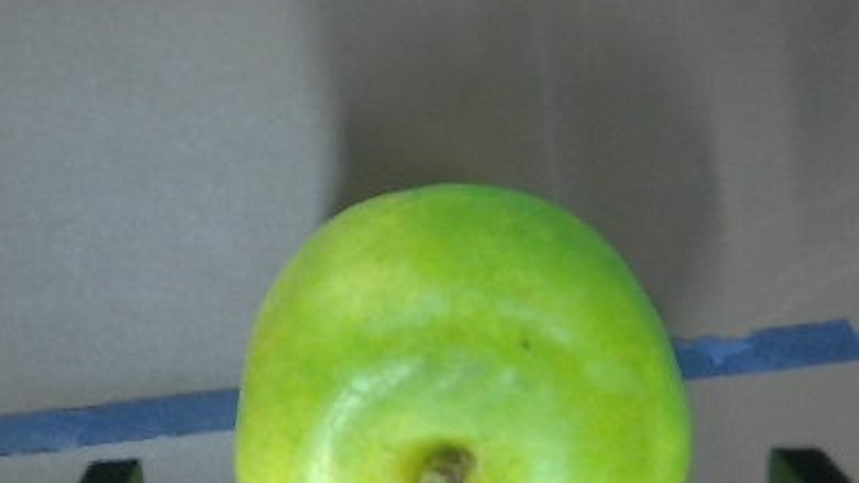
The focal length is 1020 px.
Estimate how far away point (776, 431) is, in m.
0.224
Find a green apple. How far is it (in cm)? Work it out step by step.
Pixel: (464, 422)
Edge pixels: (240, 410), (686, 410)
Span in the image = 686 − 240 = 446 px
True span ≈ 7.5 cm
Distance from the camera = focal length × true span ÷ span in the image = 1020 × 7.5 ÷ 446 = 17.2 cm
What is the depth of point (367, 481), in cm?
16.2
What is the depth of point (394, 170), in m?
0.217
